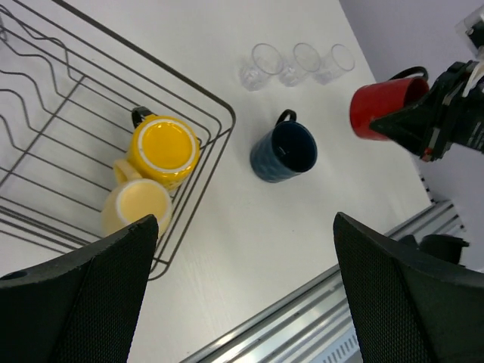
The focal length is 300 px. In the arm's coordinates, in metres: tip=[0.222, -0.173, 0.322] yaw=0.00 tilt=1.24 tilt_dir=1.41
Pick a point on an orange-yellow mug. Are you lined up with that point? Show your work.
Orange-yellow mug: pixel (164, 147)
Spot straight below the gripper: (151, 260)
Offset right in the picture ≈ -0.012 m (as if seen from straight overhead; perspective puts the point's pixel right of the landing spot)
Offset up in the picture ≈ 0.124 m
Picture right, in the arm's axes = (cos(yaw), sin(yaw)) = (cos(0.00), sin(0.00)) = (1.000, 0.000)
Picture up, in the arm's axes = (-sin(yaw), cos(yaw)) = (0.000, 1.000)
Move = offset right × picture right + offset up × picture up = -0.012 × (1.000, 0.000) + 0.124 × (0.000, 1.000) = (-0.012, 0.124) m
Target = tip + move = (0.222, -0.173) + (-0.012, 0.124) = (0.210, -0.049) m
Distance to move = √((-0.012)² + 0.124²) = 0.125 m
Lined up (within 0.02 m)? 0.125 ≥ 0.02, so no
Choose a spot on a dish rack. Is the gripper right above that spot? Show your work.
Dish rack: pixel (91, 98)
Spot straight below the gripper: (151, 260)
Offset right in the picture ≈ -0.110 m
Offset up in the picture ≈ 0.230 m
Picture right, in the arm's axes = (cos(yaw), sin(yaw)) = (cos(0.00), sin(0.00)) = (1.000, 0.000)
Picture up, in the arm's axes = (-sin(yaw), cos(yaw)) = (0.000, 1.000)
Move = offset right × picture right + offset up × picture up = -0.110 × (1.000, 0.000) + 0.230 × (0.000, 1.000) = (-0.110, 0.230) m
Target = tip + move = (0.222, -0.173) + (-0.110, 0.230) = (0.112, 0.057) m
Distance to move = √((-0.110)² + 0.230²) = 0.255 m
Lined up (within 0.02 m)? 0.255 ≥ 0.02, so no
